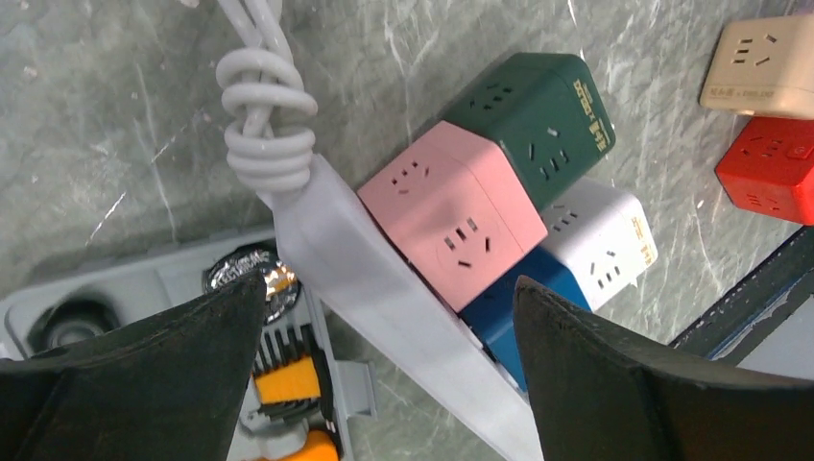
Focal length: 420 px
In image terms, the vertical direction the beige cube adapter located at (758, 84) must move to reach the red cube socket located at (764, 170) is down.
Best lateral move for the gripper to clear the beige cube adapter located at (758, 84): left.
